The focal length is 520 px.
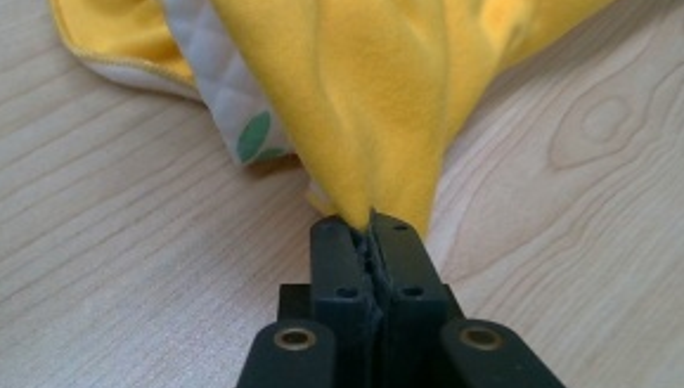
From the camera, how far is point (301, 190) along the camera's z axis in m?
0.15

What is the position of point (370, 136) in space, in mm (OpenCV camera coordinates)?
(6, -12, 108)

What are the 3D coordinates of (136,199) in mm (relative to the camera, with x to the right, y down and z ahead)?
(-56, 2, 136)

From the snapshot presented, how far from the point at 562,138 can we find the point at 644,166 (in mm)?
29

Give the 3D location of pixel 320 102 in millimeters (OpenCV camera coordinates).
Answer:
(-4, -16, 93)

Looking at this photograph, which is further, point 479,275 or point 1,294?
point 479,275

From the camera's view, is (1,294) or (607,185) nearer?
(1,294)

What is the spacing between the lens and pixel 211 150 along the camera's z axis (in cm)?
14.7

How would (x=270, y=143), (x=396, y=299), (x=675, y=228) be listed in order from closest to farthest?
(x=396, y=299) < (x=270, y=143) < (x=675, y=228)

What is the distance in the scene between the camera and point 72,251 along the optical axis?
4.94 inches

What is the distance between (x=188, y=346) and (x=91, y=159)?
0.06 m

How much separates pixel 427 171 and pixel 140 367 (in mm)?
81

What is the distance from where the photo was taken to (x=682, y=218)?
16.7 centimetres

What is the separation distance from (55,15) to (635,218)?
187mm

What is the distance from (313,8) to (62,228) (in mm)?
86

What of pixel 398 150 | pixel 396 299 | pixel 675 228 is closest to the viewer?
pixel 396 299

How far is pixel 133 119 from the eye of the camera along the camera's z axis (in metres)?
0.15

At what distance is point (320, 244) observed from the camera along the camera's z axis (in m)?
0.09

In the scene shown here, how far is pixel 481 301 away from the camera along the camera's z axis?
5.53 inches

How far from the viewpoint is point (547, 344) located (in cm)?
13.8

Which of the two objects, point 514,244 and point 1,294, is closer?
point 1,294

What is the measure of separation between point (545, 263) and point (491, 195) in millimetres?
25

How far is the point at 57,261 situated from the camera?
0.406ft
